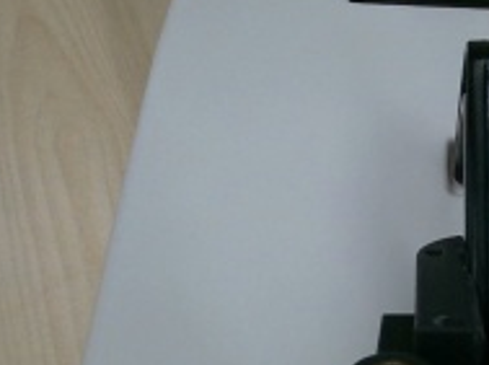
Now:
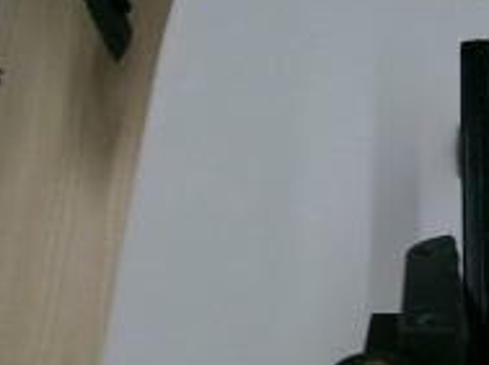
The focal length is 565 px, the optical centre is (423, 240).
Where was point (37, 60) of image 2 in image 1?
out of view
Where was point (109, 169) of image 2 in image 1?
out of view
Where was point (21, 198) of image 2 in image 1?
out of view
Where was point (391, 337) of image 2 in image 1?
on the gripper
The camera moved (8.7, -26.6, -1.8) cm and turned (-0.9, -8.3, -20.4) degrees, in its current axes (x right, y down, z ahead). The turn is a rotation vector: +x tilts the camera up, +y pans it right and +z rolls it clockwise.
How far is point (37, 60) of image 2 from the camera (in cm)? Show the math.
In image 1: out of view, so can't triangulate
Depth by eye ≈ 31.6 cm
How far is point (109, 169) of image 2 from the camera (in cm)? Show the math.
In image 1: out of view, so can't triangulate
Depth by eye ≈ 29.7 cm
